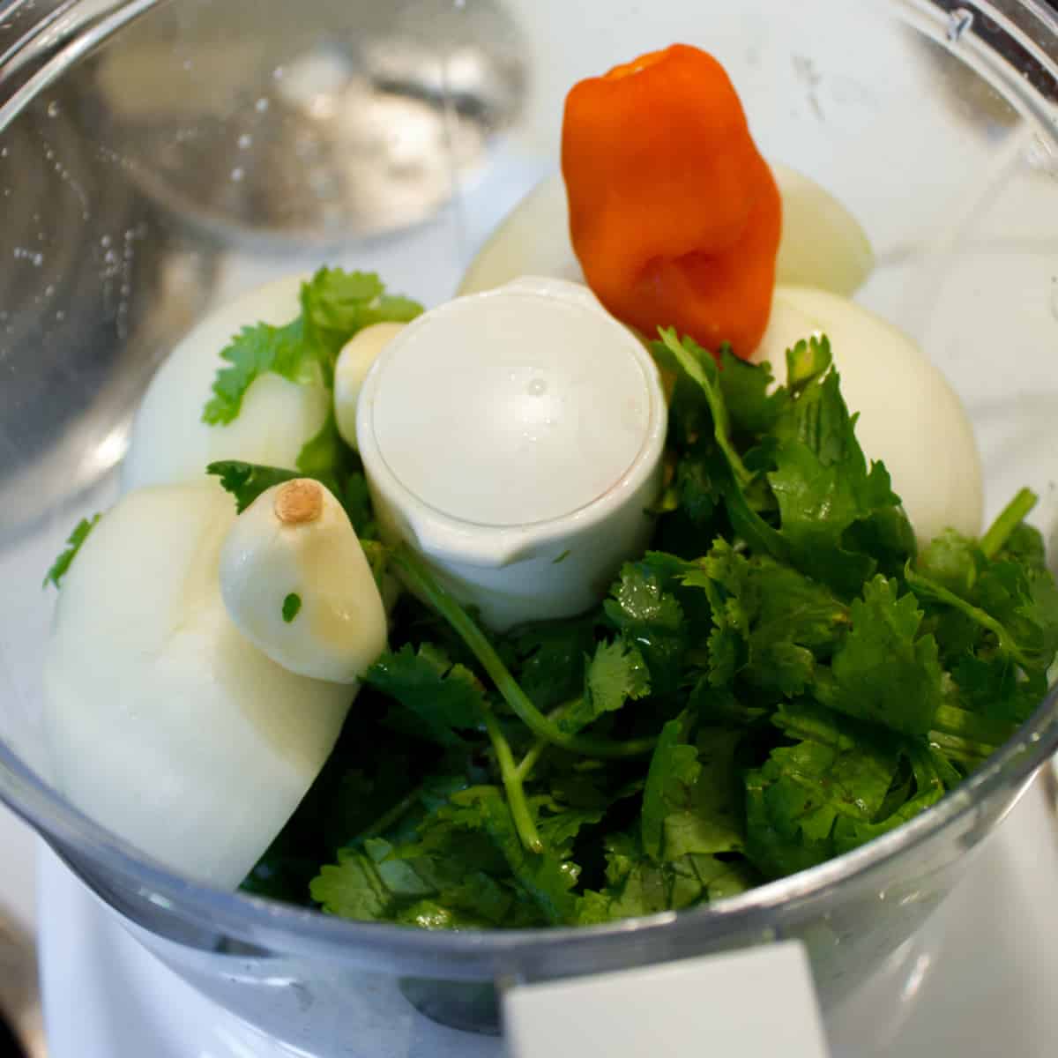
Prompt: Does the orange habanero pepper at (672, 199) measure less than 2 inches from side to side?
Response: Yes

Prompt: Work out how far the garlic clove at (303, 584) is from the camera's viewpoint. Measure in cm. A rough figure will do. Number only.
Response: 22

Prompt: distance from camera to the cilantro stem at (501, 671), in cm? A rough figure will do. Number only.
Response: 24

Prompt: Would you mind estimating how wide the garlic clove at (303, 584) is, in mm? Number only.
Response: 20

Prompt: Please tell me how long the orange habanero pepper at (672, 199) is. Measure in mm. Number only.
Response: 46

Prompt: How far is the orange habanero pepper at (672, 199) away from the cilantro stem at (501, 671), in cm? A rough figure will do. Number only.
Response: 8

